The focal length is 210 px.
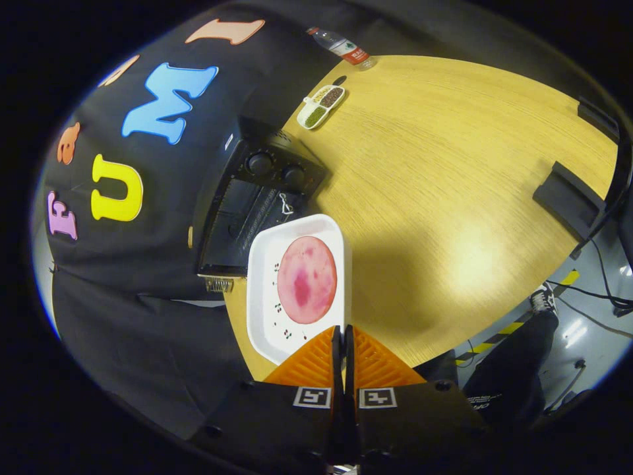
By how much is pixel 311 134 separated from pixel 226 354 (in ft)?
3.096

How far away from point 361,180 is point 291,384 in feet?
1.114

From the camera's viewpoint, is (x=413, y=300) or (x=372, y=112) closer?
(x=413, y=300)

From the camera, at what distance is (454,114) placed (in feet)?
0.711

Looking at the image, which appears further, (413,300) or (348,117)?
(348,117)

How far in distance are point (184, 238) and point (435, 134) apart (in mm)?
945

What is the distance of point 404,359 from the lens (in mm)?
202

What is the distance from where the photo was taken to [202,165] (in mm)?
653

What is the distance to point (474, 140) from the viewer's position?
190 millimetres

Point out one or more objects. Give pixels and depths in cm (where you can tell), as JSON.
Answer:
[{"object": "plastic bottle", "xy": [341, 47]}, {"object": "small divided dish", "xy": [321, 106], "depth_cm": 47.6}, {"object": "white rectangular plate", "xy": [265, 297]}, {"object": "light wooden table", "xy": [450, 179], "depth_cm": 21.7}, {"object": "black toaster oven", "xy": [252, 198]}]

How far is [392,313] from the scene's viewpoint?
0.240 metres

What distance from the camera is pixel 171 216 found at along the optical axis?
70.7 cm

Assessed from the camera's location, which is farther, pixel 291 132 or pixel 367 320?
pixel 291 132

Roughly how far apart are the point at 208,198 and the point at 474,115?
47.2cm

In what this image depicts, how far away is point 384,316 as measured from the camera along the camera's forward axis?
24.9 cm

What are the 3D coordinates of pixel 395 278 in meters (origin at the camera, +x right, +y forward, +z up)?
(0.099, 0.253, -0.060)

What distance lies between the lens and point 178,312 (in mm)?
716

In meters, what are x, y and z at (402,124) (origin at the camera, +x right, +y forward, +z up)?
(0.139, 0.295, 0.228)
